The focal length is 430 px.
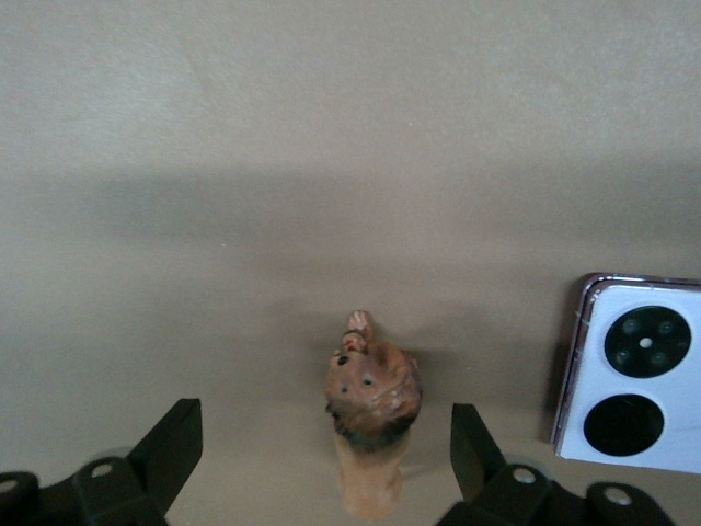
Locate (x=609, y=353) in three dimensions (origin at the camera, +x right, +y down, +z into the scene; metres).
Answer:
(0.102, 0.034, 0.168)

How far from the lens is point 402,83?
6.54 inches

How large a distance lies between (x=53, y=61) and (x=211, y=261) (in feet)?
0.35

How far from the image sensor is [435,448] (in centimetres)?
21.2

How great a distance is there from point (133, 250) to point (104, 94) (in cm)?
7.0

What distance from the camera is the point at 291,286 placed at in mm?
197

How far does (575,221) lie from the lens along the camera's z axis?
0.17 meters

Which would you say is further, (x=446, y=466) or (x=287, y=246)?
(x=446, y=466)

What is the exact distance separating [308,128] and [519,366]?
141 millimetres

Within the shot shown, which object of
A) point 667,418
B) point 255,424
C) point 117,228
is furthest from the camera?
point 255,424

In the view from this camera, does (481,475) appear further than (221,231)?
No

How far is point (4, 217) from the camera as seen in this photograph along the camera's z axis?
0.676 feet

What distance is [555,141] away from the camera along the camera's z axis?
165 mm

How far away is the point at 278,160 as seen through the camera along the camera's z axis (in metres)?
0.18

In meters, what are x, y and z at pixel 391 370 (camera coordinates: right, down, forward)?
(0.012, 0.033, 0.136)

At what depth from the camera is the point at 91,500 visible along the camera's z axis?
0.09m

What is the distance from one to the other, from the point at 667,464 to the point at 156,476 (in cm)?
20.3

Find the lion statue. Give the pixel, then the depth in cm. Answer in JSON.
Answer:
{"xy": [371, 421], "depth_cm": 13.1}
